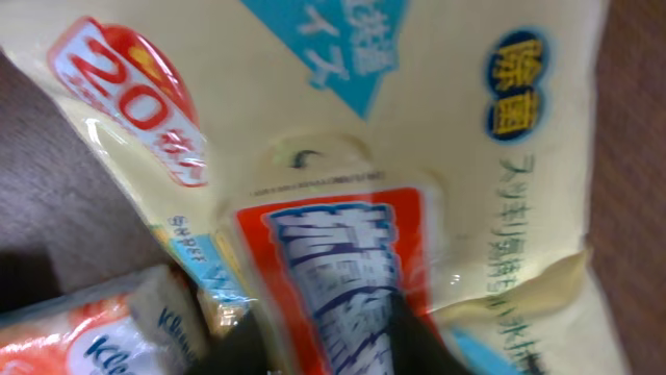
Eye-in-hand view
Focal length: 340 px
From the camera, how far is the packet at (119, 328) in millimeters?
93 mm
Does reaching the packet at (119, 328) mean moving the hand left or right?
left
